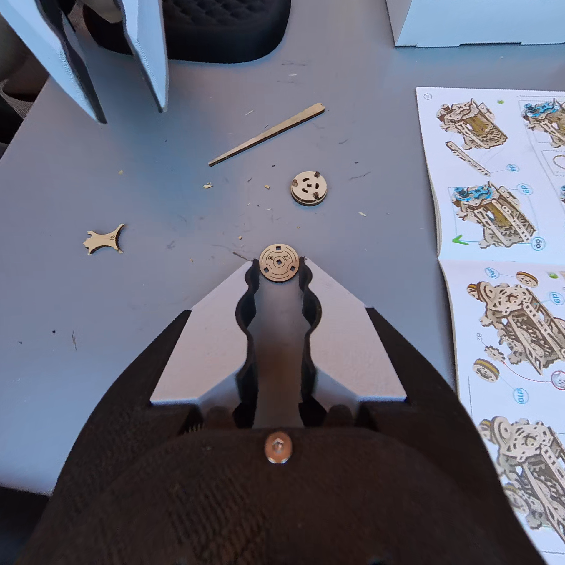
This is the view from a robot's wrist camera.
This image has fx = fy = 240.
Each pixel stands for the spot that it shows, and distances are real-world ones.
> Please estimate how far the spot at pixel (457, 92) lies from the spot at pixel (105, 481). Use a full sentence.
In the real scene, the spot at pixel (457, 92) and the spot at pixel (105, 481) are separated by 30.5 centimeters, point to point.
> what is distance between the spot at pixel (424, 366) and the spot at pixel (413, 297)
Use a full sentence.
The spot at pixel (413, 297) lies at a distance from the spot at pixel (424, 366) of about 8.8 centimeters.
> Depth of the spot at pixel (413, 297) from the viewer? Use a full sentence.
The range from the camera to the spot at pixel (413, 297) is 14.8 centimeters.
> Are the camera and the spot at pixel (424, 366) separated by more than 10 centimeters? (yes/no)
no
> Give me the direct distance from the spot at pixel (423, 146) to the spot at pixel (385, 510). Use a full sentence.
The distance from the spot at pixel (423, 146) to the spot at pixel (385, 510) is 22.0 centimeters.
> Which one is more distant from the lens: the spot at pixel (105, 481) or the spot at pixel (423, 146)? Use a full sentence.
Of the spot at pixel (105, 481) and the spot at pixel (423, 146), the camera is farther from the spot at pixel (423, 146).
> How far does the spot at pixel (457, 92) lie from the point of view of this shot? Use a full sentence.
From the viewpoint of this photo, the spot at pixel (457, 92) is 19.5 centimeters away.
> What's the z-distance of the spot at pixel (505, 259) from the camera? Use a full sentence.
The estimated depth of the spot at pixel (505, 259) from the camera is 15.1 centimeters.
